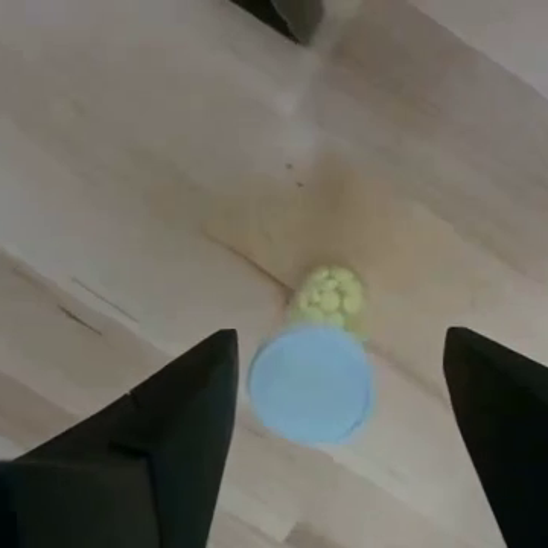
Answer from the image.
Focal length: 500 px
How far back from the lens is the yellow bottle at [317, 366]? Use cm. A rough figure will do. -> 10 centimeters.
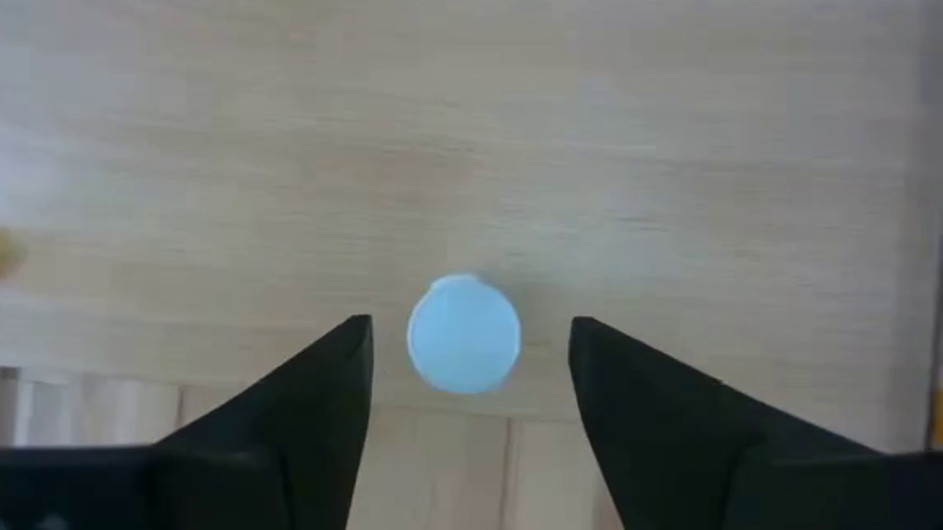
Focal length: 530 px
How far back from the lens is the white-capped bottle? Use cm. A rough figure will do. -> 12 centimeters.
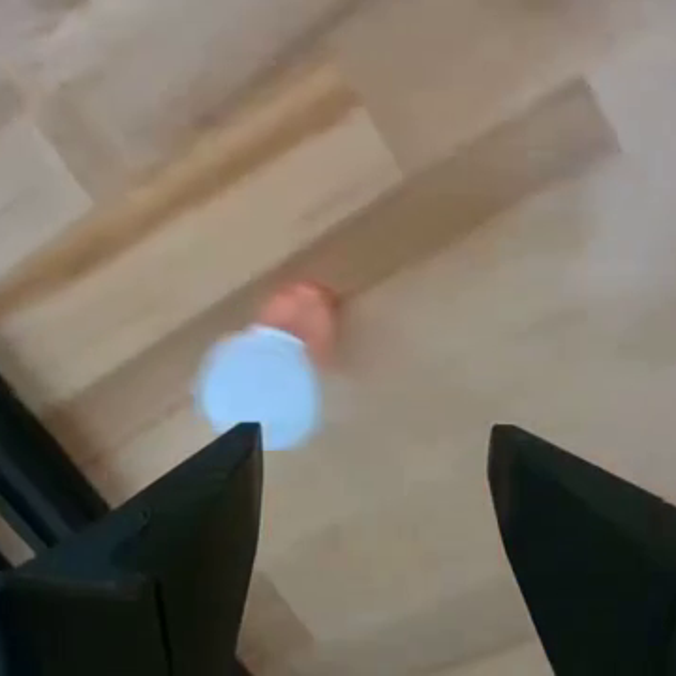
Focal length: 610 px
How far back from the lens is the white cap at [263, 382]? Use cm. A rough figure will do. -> 13 centimeters.
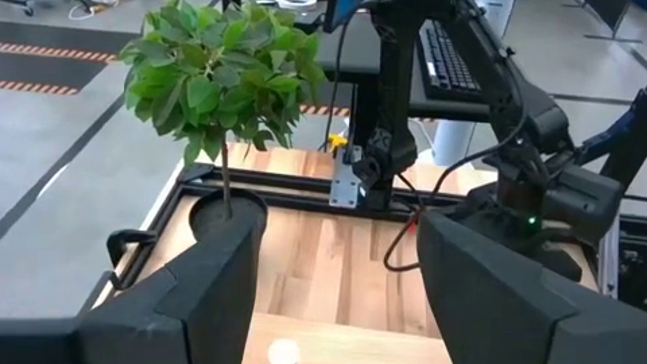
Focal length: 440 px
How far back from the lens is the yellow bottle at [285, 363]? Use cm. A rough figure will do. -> 37 centimeters.
